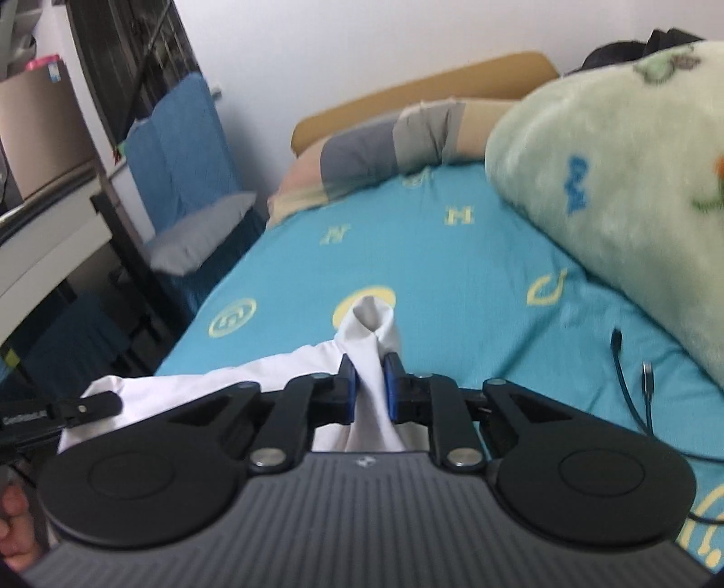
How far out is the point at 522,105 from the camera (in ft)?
1.031

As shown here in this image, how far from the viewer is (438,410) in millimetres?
77

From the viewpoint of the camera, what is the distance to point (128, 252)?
696mm

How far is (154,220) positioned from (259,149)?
66.3cm

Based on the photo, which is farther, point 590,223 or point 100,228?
point 100,228

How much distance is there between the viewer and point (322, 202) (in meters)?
0.674

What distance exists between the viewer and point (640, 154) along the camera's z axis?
171mm

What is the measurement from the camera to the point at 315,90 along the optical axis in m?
0.981

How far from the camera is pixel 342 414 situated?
0.093m

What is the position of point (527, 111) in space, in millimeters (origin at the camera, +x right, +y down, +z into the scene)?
(173, -183, 302)

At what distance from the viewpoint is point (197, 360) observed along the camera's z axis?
1.235 feet

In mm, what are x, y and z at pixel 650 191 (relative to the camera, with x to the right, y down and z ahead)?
(197, -63, 166)

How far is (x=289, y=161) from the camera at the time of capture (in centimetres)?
114.6

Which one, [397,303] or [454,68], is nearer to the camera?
[397,303]

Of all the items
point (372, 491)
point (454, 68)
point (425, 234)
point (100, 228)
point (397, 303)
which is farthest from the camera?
point (454, 68)

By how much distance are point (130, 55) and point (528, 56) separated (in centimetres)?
173.8

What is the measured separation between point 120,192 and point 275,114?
112.5 cm

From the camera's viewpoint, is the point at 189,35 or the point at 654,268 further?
the point at 189,35

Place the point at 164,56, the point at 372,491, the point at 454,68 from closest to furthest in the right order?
the point at 372,491, the point at 454,68, the point at 164,56

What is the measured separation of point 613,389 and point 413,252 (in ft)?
0.900

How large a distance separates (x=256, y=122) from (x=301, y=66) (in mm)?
273

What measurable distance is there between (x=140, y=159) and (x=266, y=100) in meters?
0.678

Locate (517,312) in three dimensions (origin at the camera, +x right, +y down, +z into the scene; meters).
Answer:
(0.129, 0.027, 0.269)
